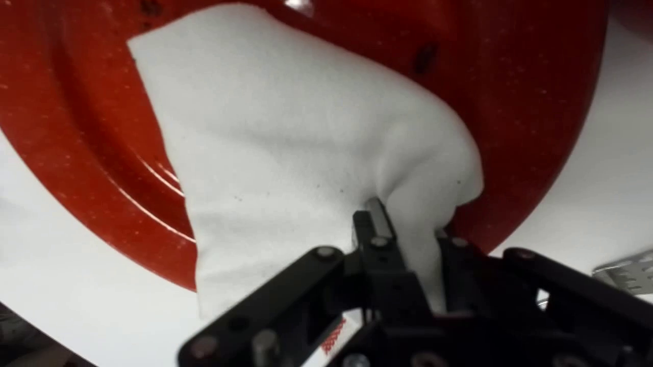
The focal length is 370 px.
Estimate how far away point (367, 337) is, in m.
0.090
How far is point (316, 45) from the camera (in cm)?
15.8
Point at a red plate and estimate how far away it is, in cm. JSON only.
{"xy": [502, 55], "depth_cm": 14.1}
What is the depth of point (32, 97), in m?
0.181
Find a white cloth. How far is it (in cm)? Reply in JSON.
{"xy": [304, 133], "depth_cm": 16.2}
